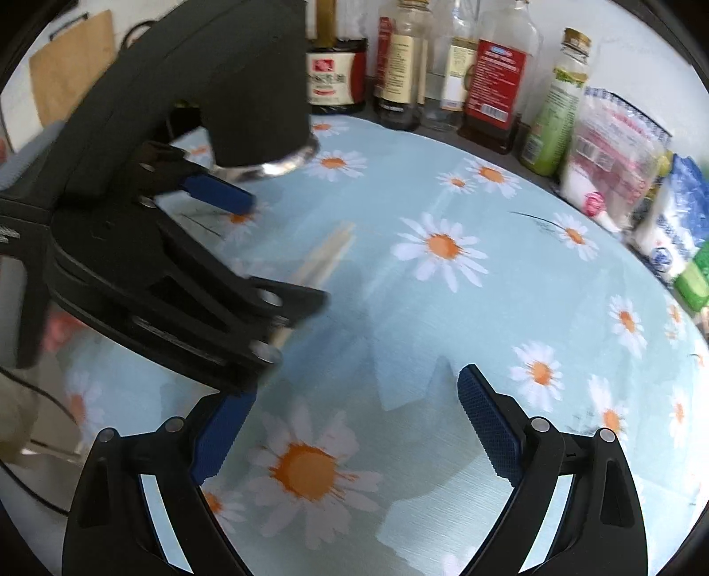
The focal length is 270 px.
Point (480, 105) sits 0.245 meters from the camera.
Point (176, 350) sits 0.064 meters from the camera.
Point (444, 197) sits 0.208 meters from the camera.
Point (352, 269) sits 0.161 meters from the camera.
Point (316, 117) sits 0.307 meters from the camera.
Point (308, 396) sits 0.120 meters from the camera.
